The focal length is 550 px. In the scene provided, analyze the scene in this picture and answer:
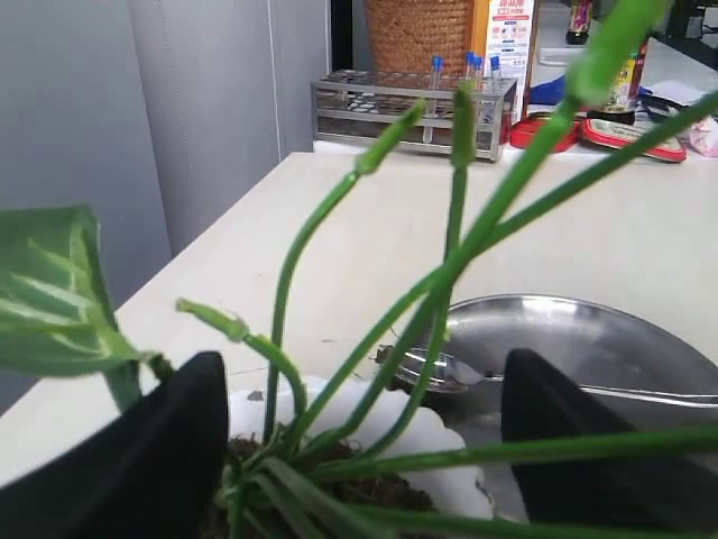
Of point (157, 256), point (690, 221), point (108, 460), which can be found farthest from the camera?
point (157, 256)

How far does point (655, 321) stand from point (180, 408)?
40.1cm

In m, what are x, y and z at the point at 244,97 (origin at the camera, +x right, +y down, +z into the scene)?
(-0.262, -0.344, 1.291)

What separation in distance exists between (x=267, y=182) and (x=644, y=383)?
489 millimetres

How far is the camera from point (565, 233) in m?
0.544

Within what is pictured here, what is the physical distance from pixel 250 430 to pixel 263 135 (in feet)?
4.113

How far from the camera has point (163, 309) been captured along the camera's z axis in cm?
44.3

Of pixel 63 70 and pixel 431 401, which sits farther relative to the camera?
pixel 63 70

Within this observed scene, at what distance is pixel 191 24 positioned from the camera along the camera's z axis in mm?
1073

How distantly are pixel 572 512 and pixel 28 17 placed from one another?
2.662ft

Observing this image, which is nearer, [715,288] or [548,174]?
[715,288]

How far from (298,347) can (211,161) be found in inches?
34.04

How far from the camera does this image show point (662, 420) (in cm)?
30.8

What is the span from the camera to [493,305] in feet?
1.304

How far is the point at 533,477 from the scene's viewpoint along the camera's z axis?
0.101 metres

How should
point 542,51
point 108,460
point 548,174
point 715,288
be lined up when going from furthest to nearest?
point 542,51 > point 548,174 > point 715,288 > point 108,460

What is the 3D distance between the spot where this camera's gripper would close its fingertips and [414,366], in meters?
0.218

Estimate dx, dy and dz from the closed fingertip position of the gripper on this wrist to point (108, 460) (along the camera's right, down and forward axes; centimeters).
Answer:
(-3.5, -0.2, -4.4)

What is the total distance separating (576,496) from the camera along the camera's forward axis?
83 millimetres

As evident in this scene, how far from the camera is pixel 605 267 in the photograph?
1.576ft

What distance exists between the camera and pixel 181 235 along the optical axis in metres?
1.093

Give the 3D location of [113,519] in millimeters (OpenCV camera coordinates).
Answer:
(-30, 34, 69)

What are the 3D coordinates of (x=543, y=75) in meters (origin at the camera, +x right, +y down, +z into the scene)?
(0.422, -0.381, 1.256)

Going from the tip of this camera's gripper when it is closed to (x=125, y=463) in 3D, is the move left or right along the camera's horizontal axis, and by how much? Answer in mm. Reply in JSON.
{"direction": "left", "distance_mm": 33}

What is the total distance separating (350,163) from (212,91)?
53.8 centimetres

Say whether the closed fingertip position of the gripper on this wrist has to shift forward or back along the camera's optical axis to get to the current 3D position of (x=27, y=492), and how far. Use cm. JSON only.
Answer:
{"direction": "back", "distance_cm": 5.2}
